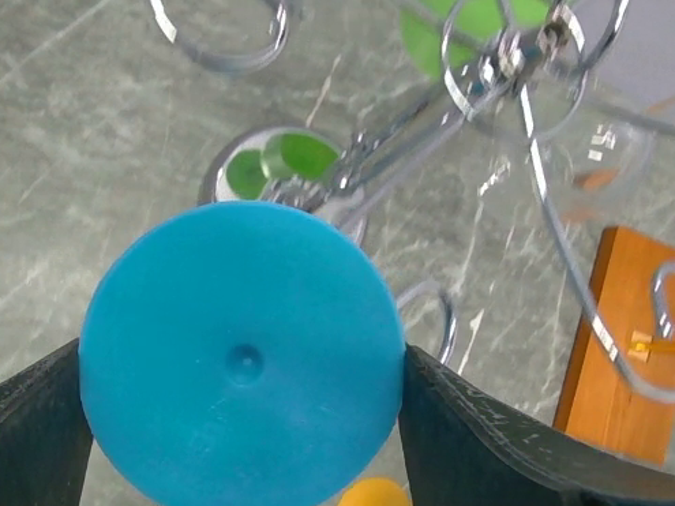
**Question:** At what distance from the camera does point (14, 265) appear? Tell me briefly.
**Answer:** From where the picture was taken, point (14, 265) is about 17.1 inches away.

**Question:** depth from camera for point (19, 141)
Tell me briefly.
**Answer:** The estimated depth of point (19, 141) from the camera is 17.5 inches.

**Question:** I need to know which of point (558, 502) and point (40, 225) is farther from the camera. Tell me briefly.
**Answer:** Between point (558, 502) and point (40, 225), the one lying at greater depth is point (40, 225).

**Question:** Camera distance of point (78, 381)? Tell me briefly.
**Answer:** Along the camera's viewing axis, point (78, 381) is 4.8 inches out.

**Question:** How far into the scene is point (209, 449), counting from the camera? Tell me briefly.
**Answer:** The estimated depth of point (209, 449) from the camera is 5.0 inches.

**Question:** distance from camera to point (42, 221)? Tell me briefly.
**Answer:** Point (42, 221) appears at a camera distance of 17.5 inches.

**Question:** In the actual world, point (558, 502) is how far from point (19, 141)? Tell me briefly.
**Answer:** The segment joining point (558, 502) and point (19, 141) has a length of 19.0 inches.

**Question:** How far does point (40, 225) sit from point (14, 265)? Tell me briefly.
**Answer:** The distance separating point (14, 265) and point (40, 225) is roughly 1.4 inches.

